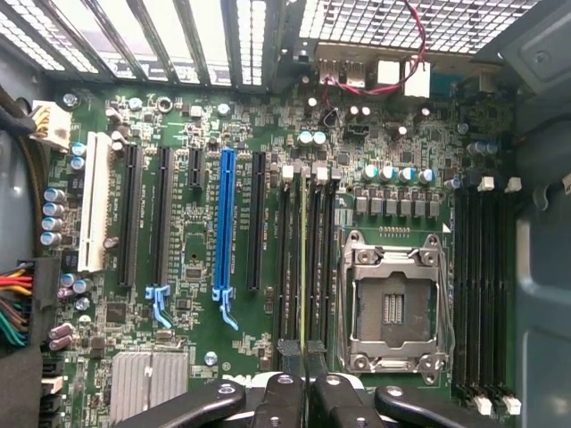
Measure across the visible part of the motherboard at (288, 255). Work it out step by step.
Actual size ~ 26.5 cm
Opposite edges: (61, 257), (454, 255)
Apparent size = sqrt((454 - 61)**2 + (257 - 255)**2) = 393 px
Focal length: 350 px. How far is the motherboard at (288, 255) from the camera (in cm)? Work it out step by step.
Distance from the camera = focal length * actual size / apparent size = 350 * 26.5 / 393 = 23.6 cm
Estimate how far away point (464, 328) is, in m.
0.24
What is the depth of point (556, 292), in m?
0.22
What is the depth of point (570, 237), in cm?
21.6
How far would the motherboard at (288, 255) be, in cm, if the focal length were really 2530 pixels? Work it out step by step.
Distance from the camera = focal length * actual size / apparent size = 2530 * 26.5 / 393 = 170.6 cm
